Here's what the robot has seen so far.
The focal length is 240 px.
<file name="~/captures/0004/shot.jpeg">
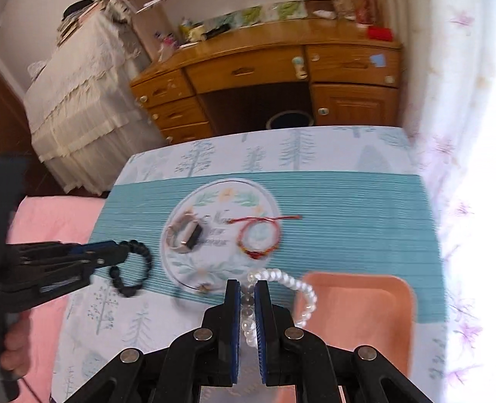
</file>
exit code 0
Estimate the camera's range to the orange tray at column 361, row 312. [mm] 230
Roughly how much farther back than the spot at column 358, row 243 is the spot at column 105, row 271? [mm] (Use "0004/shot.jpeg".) 100
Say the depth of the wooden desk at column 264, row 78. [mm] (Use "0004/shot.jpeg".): 842
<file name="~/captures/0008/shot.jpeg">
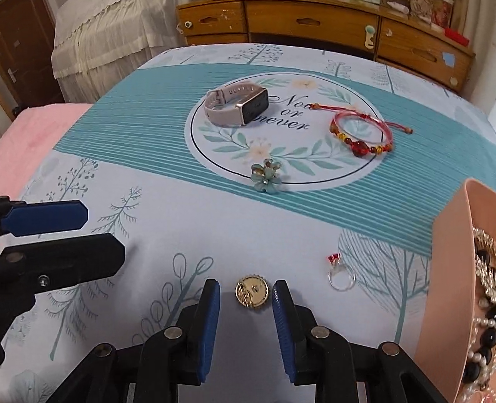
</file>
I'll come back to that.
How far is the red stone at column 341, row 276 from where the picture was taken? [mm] 127
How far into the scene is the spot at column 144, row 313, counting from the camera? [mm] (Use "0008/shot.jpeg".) 125
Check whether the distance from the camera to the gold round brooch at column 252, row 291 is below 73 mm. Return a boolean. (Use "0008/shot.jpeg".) false
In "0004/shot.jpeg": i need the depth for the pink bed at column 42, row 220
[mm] 902
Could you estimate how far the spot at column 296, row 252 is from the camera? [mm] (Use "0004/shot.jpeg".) 306
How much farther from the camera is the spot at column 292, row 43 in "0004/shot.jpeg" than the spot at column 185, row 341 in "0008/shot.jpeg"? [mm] 616
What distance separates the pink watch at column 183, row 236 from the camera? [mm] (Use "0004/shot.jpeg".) 378
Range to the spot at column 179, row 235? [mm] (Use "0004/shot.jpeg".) 382
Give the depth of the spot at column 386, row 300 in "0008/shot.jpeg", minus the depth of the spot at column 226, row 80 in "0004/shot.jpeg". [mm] -778
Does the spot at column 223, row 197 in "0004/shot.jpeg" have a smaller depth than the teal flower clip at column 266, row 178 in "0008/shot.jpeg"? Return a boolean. false
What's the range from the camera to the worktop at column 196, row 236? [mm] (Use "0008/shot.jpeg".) 153
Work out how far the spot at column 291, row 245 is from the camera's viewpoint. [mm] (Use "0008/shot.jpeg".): 142
